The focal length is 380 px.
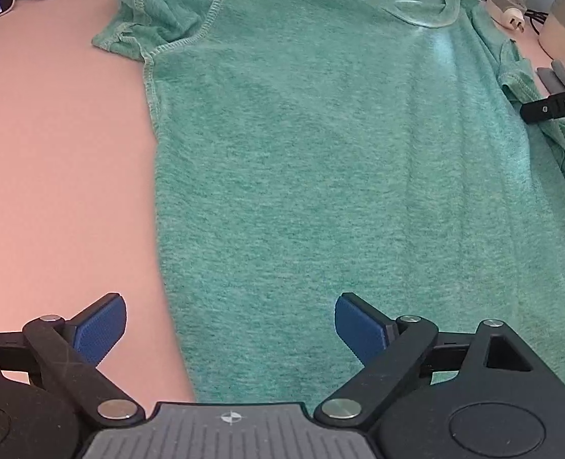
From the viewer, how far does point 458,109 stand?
27.8cm

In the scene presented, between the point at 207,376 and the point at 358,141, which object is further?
the point at 358,141

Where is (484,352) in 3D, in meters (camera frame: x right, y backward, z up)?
(0.050, -0.081, -0.030)

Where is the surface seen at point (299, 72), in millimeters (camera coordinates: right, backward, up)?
(14, -257, 112)

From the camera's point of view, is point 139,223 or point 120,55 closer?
point 139,223

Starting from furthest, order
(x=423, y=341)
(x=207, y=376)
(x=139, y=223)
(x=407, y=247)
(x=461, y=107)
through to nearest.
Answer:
(x=461, y=107) > (x=407, y=247) > (x=139, y=223) > (x=207, y=376) > (x=423, y=341)

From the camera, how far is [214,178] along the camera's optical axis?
0.663 ft

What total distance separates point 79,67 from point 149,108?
0.074m

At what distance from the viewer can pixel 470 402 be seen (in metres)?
0.062

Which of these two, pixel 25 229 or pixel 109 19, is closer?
pixel 25 229

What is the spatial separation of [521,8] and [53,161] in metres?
0.563

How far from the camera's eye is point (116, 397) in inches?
2.44

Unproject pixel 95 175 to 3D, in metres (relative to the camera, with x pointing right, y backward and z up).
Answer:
(-0.102, -0.189, 0.029)

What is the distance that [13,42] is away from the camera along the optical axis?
0.226 m

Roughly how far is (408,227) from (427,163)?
2.30 inches

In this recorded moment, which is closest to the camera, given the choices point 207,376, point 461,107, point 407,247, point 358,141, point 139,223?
point 207,376

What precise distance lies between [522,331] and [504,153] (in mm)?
145

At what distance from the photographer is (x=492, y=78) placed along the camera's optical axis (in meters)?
0.316

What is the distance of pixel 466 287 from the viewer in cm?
20.3

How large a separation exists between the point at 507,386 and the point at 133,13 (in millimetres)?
295

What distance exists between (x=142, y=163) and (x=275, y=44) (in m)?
0.147

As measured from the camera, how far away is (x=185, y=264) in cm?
17.5

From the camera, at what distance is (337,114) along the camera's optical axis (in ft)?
0.796
